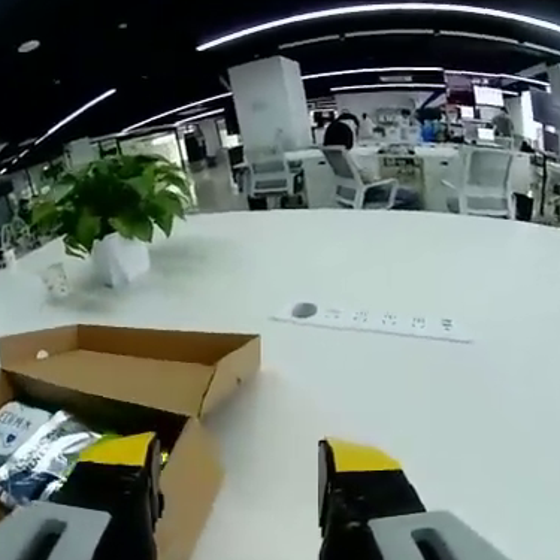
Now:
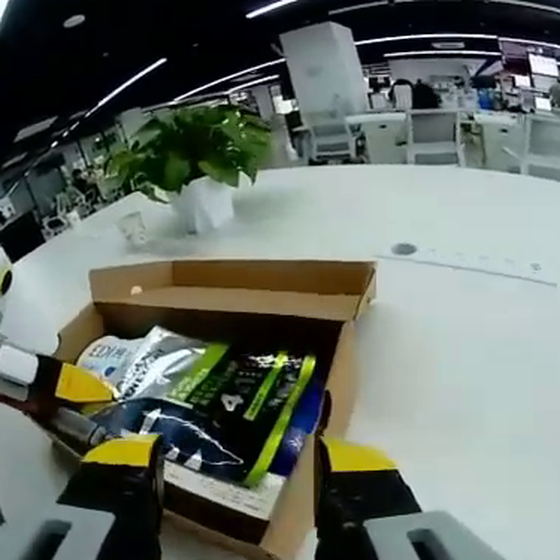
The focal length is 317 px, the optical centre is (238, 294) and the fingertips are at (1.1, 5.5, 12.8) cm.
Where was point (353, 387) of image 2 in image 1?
[213, 477]
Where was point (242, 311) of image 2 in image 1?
[115, 398]
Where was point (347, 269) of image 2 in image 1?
[229, 342]
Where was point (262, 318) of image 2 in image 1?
[131, 405]
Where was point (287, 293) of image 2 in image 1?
[177, 363]
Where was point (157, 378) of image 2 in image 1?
[56, 456]
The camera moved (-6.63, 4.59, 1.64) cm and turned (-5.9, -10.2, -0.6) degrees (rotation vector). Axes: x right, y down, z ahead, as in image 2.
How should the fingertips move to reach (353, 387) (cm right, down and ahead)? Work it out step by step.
In image 1: (213, 477)
Lens distortion: too large to triangulate
Depth ≈ 22.9 cm
Right of the camera ≈ 9.0 cm
Down from the camera ≈ 7.3 cm
Offset = (right, down, depth) - fingertips = (9.0, 7.3, 22.9) - (1.1, 5.5, 12.8) = (7.9, 1.8, 10.1) cm
If I closed now, would that point be between the fingertips? no
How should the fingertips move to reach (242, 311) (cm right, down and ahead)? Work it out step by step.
In image 1: (115, 398)
Lens distortion: too large to triangulate
Depth ≈ 24.9 cm
Right of the camera = (x - centre x) * depth / focal length = (242 - 238) * 24.9 / 317 = 0.3 cm
Down from the camera = (y - centre y) * depth / focal length = (311 - 294) * 24.9 / 317 = 1.3 cm
Offset = (right, down, depth) - fingertips = (0.3, 1.3, 24.9) - (1.1, 5.5, 12.8) = (-0.8, -4.2, 12.1) cm
If I closed now, would that point be between the fingertips? no
